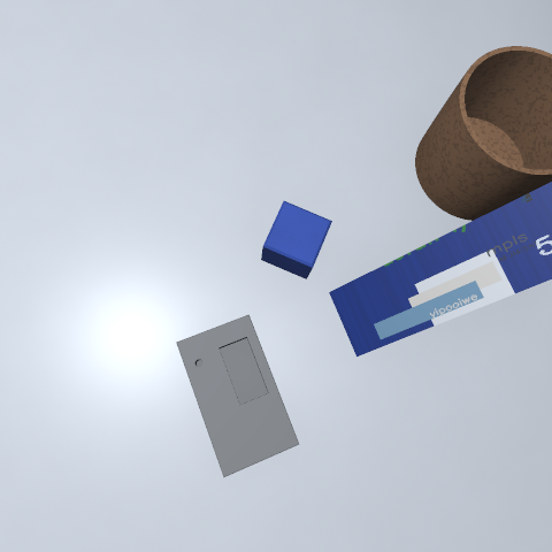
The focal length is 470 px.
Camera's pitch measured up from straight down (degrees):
14
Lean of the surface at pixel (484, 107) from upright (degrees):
1
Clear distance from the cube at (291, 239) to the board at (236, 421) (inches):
1.4
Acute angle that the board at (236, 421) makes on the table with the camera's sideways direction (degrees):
68
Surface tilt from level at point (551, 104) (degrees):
90
